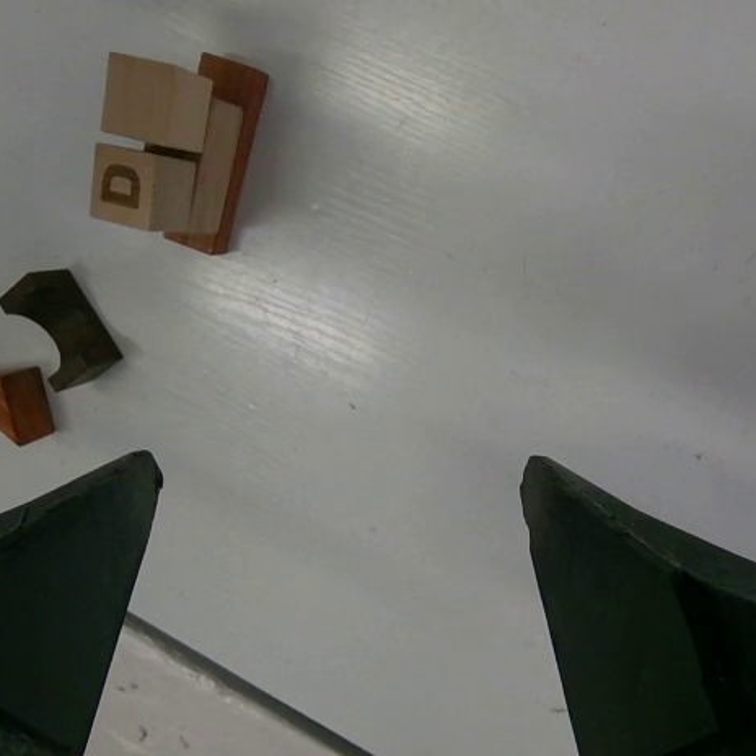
If I wanted my jaws lined up with the plain tan cube at (157, 101), how far would I slide sideways?
1: 0.074m left 2: 0.074m right
Answer: 1
Forward distance along the gripper's axis, fingertips to the plain tan cube at (157, 101)?
1: 0.159m 2: 0.084m
Answer: 1
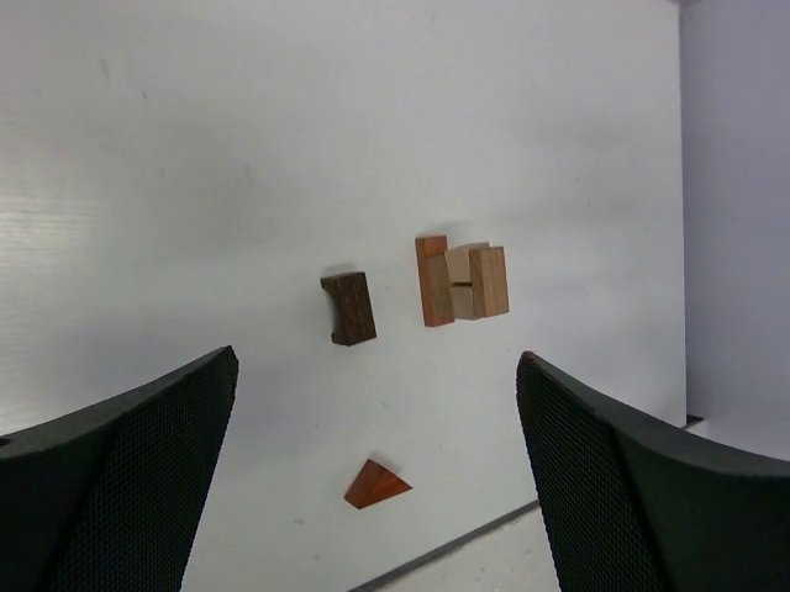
If I wanted my jaws lined up with the dark brown notched block at (347, 289), how far would I slide sideways?
1: 0.036m left 2: 0.036m right
Answer: 1
Forward distance along the gripper's axis, fingertips to the dark brown notched block at (347, 289)?
1: 0.187m 2: 0.270m
Answer: 1
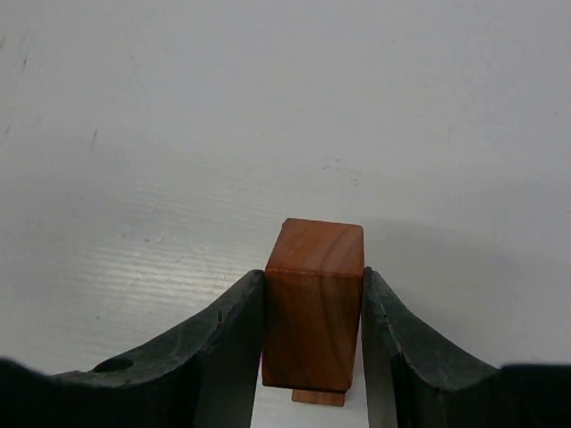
If I wanted my jaws lined up with the dark brown notched block at (315, 265), how far would I slide sideways? (in meters)
Answer: 0.001m right
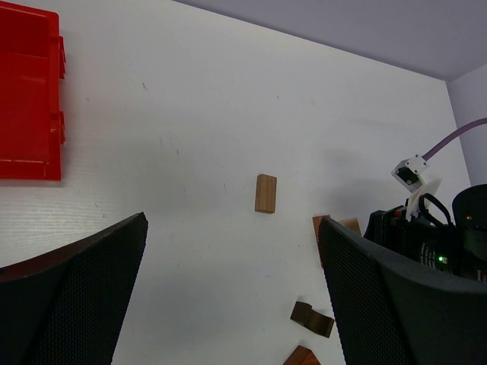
If I wanted my jaws lined up with the dark brown block at (266, 182), how far would I slide sideways?
1: 0.042m right 2: 0.042m left
Answer: 1
